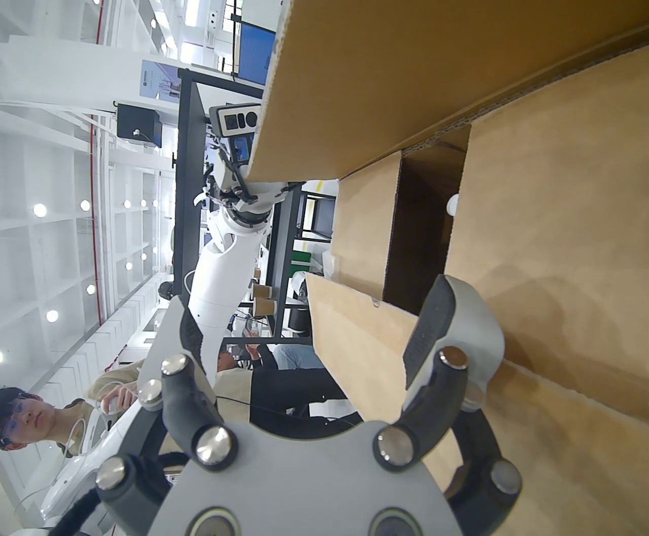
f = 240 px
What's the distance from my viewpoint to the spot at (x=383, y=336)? 17.2 centimeters
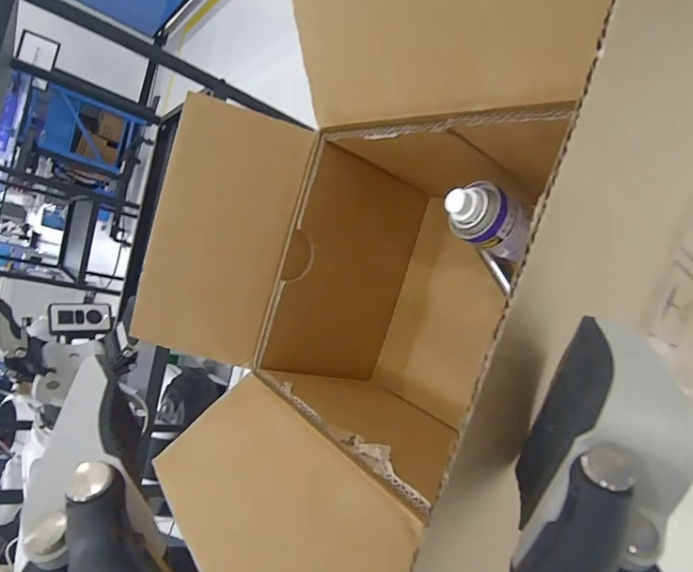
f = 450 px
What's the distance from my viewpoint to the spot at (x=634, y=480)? 7.4 centimeters
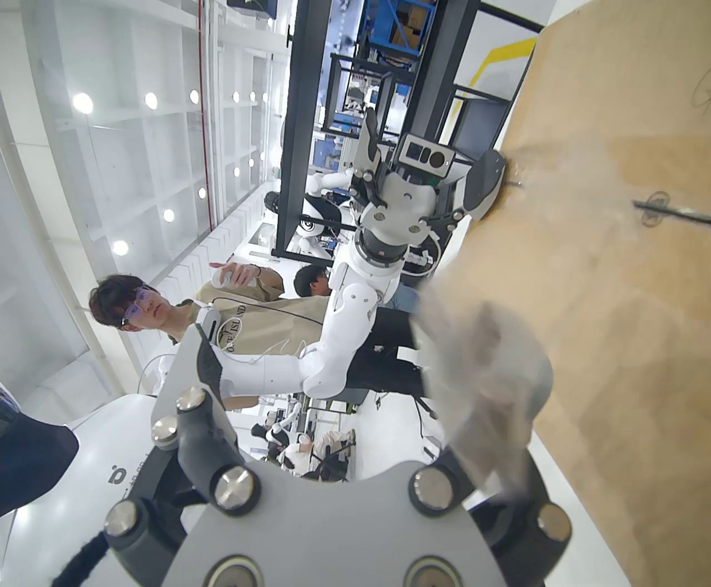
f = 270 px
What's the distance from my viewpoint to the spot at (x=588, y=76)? 13.2 centimeters
